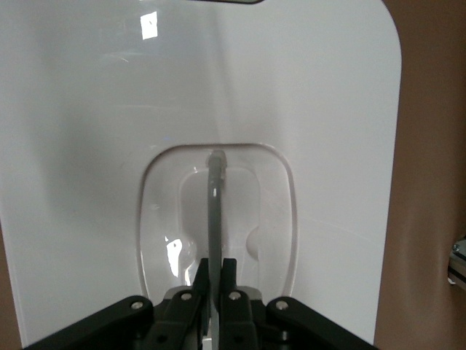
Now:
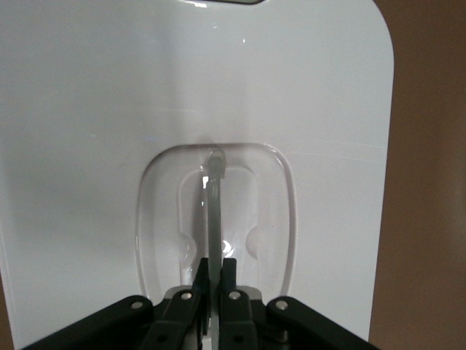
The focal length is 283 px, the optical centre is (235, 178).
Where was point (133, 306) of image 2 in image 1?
on the gripper
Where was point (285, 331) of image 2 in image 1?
on the gripper
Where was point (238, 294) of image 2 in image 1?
on the gripper
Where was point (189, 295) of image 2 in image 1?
on the gripper
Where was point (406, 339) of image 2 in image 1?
out of view
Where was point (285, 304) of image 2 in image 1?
on the gripper
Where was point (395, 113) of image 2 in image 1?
hidden
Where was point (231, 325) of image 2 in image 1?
on the gripper
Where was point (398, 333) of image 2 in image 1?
out of view
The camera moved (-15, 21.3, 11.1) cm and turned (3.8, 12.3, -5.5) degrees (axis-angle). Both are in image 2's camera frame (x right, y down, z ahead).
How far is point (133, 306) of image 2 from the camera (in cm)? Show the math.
In image 1: it moves with the camera, so can't triangulate
Depth by eye ≈ 10.8 cm
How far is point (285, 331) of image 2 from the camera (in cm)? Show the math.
In image 1: it moves with the camera, so can't triangulate
Depth by eye ≈ 10.3 cm
